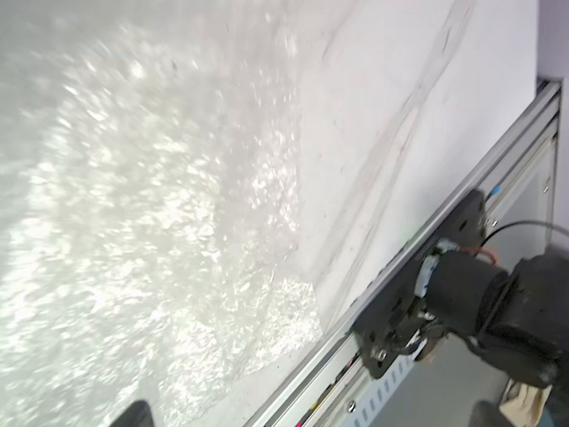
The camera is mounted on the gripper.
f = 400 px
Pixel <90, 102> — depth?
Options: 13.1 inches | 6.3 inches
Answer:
6.3 inches
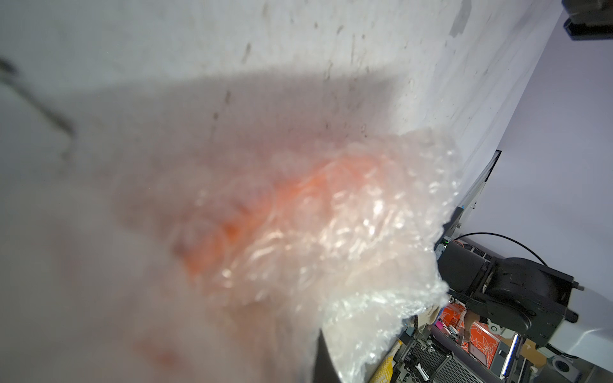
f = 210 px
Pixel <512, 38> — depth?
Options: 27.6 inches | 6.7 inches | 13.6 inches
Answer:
6.7 inches
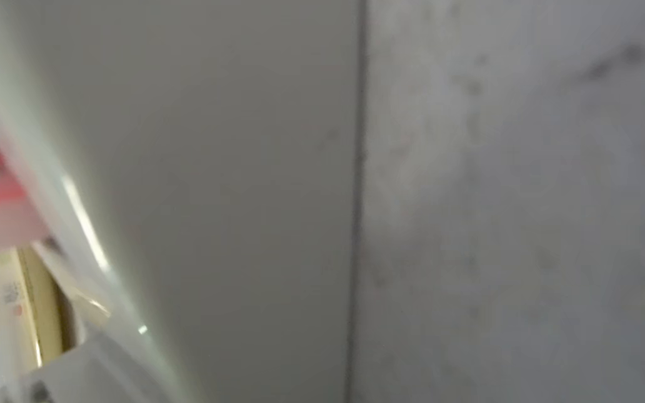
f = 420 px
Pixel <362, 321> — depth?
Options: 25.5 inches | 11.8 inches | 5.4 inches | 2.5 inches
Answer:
2.5 inches
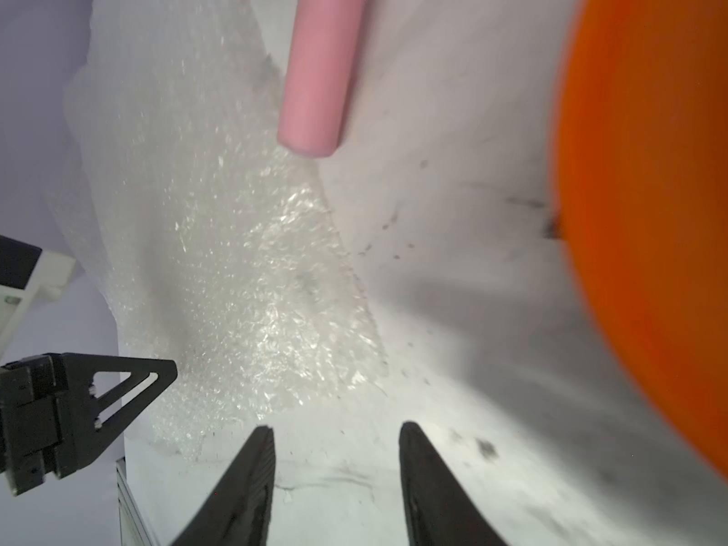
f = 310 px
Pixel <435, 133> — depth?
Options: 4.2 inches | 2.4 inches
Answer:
4.2 inches
